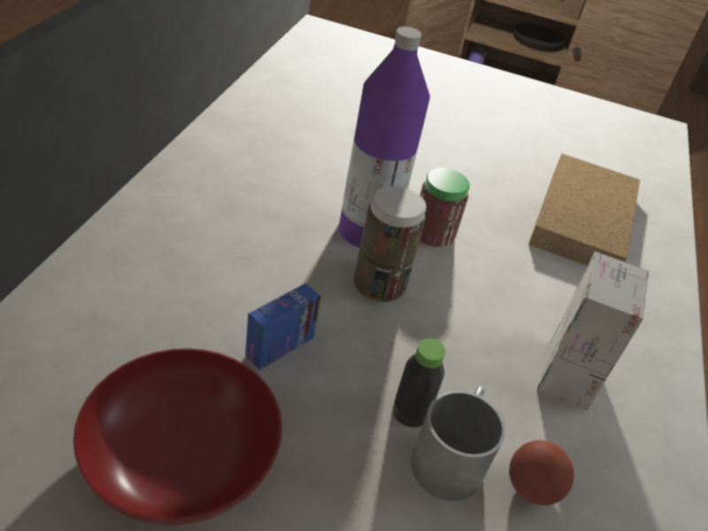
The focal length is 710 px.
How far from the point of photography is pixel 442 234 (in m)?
1.027

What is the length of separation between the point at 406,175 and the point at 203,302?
0.316 meters

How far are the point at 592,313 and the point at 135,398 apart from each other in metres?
0.502

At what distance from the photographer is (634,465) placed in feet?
2.663

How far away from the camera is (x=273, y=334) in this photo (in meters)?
0.804

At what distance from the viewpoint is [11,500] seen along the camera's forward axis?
674 mm

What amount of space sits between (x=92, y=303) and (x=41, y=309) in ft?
0.191

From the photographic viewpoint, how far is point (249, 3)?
126.6cm

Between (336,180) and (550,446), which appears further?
(336,180)

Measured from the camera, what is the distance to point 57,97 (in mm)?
828

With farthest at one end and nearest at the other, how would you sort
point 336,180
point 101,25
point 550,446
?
point 336,180 → point 101,25 → point 550,446

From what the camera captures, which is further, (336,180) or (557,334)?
(336,180)

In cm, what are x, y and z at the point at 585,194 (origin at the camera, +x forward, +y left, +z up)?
(114.7, -37.6, 11.6)

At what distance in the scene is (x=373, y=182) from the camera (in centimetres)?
94.5

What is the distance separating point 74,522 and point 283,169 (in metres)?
0.635

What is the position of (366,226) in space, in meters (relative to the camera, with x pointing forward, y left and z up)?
(0.886, -0.016, 0.049)

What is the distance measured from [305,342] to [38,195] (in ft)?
1.209

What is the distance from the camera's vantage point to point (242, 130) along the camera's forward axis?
1205mm

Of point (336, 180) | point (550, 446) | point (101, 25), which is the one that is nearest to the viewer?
point (550, 446)

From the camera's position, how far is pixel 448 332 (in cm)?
92.4

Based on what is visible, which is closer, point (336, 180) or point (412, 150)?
point (412, 150)

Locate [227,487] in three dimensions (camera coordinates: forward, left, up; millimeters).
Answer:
(706, 126, -222)

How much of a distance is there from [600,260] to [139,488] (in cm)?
55.8
